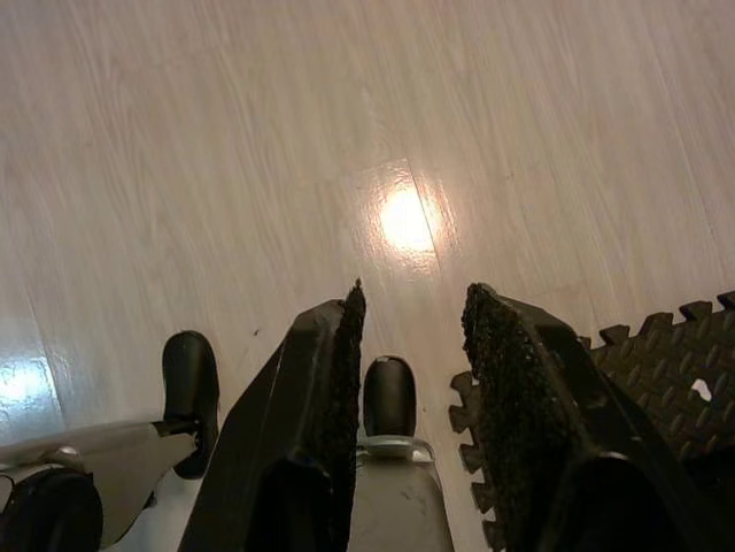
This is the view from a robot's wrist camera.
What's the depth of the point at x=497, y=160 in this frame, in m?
About 0.637 m
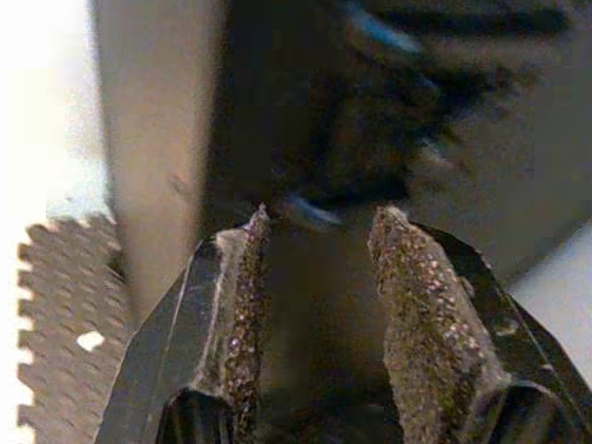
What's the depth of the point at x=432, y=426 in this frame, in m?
About 0.077 m
